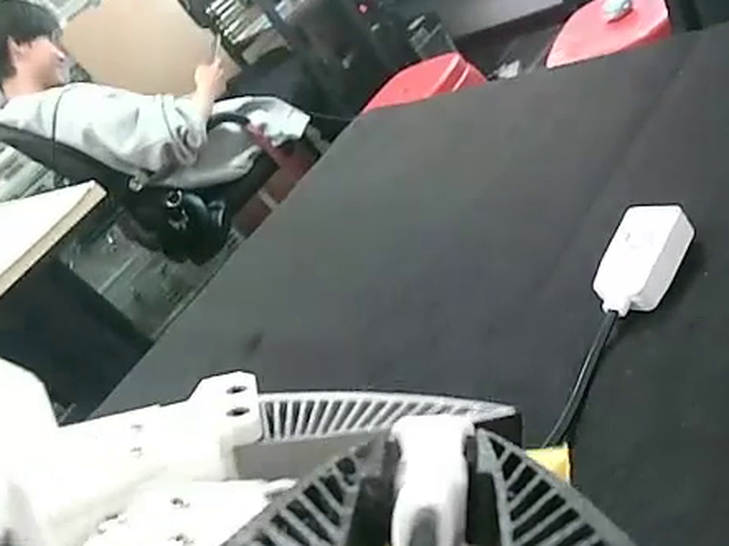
What is the maximum extent of the white plug seen at (644, 256), in centimetres? Answer in JSON. -> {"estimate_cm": 5.6}
Looking at the white plug seen at (644, 256), how wide is it, in centimetres? Answer in JSON. -> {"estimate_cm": 3.5}
Give me the range from the camera to the white plug seen at (644, 256). In centimetres, please. Answer in JSON. -> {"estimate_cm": 33.6}
